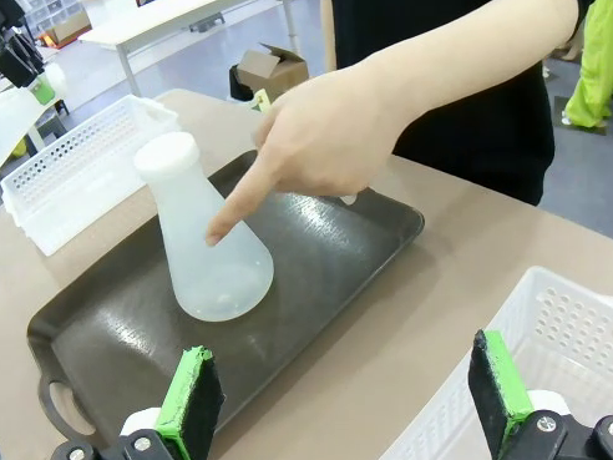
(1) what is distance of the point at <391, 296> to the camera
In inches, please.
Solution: About 16.3 inches
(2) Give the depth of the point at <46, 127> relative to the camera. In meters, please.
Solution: About 2.737 meters
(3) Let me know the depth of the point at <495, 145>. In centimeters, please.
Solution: About 55.3 centimeters
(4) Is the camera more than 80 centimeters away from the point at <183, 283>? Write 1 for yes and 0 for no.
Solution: 0
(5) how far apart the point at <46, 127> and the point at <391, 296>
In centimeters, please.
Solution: About 309.6 centimeters
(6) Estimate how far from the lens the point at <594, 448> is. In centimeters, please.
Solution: About 7.5 centimeters
